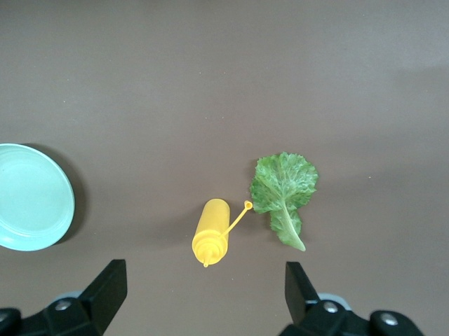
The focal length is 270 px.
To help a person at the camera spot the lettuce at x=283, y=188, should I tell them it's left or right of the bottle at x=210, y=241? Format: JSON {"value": "right"}
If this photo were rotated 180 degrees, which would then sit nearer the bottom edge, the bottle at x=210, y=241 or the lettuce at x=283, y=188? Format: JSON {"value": "the lettuce"}
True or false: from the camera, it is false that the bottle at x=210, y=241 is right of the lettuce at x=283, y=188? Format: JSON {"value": "true"}
